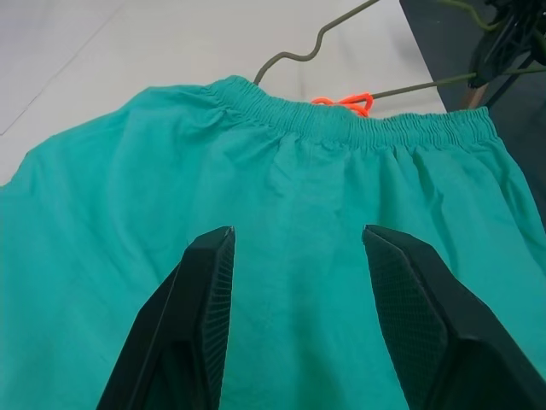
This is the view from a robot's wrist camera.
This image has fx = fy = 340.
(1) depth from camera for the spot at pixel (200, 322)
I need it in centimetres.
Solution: 6.4 centimeters.
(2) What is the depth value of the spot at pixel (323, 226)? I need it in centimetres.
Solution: 19.2 centimeters.
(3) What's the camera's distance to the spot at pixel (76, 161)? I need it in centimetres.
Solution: 23.2 centimeters.
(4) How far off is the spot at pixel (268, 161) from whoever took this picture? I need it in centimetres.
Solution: 23.1 centimeters.
